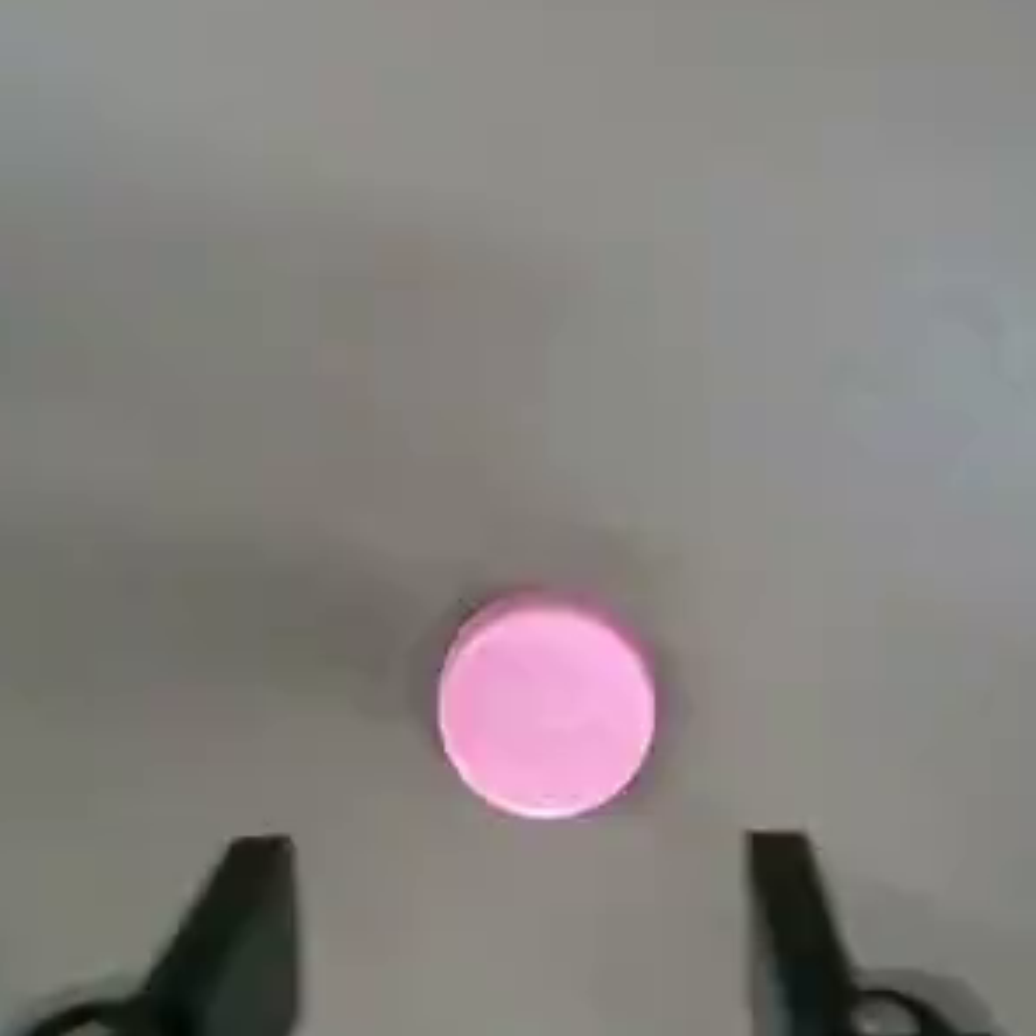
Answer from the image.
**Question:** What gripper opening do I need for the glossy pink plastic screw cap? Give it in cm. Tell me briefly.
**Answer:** About 3.9 cm, judging by the image.

